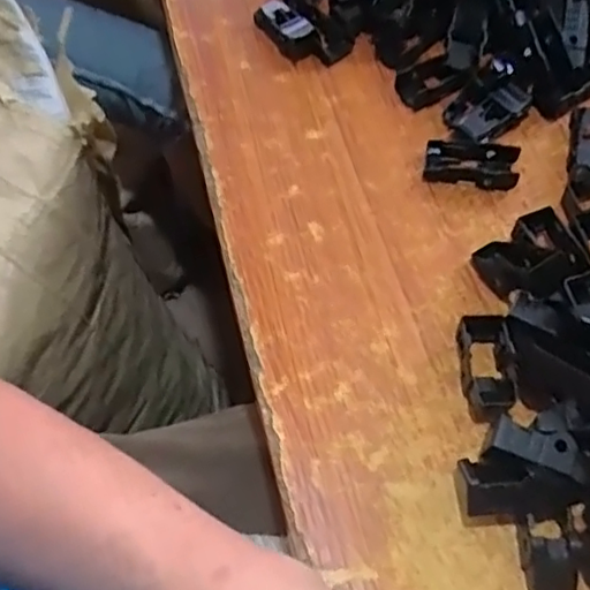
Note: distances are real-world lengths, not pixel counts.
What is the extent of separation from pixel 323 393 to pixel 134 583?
0.14 m

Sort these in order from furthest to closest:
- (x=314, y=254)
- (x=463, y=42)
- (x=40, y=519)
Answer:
(x=463, y=42)
(x=314, y=254)
(x=40, y=519)

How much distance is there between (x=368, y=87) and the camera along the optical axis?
476 millimetres

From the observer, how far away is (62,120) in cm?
52.6

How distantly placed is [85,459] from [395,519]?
14.2 cm

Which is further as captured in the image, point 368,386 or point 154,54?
point 154,54

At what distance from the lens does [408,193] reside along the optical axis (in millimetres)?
433

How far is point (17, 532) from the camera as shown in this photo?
0.858ft

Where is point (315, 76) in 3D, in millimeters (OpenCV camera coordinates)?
(13, -146, 485)

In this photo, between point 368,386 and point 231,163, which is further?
point 231,163

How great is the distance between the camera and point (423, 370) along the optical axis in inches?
14.54

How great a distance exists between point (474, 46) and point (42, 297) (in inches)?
13.43

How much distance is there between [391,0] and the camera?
1.576 feet

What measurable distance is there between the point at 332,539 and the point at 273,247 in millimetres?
165

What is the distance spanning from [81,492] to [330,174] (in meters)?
0.25

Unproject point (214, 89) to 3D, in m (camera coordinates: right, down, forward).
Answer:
(-0.053, -0.135, 0.474)

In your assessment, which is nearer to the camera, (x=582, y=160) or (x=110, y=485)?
(x=110, y=485)

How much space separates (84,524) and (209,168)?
24.1 centimetres

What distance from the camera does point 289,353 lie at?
1.225ft

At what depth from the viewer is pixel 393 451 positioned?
0.35 metres

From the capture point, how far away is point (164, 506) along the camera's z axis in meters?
0.28

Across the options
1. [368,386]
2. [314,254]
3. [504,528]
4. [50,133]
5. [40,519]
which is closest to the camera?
[40,519]

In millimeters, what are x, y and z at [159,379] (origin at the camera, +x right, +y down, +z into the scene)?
(-136, 85, 722)
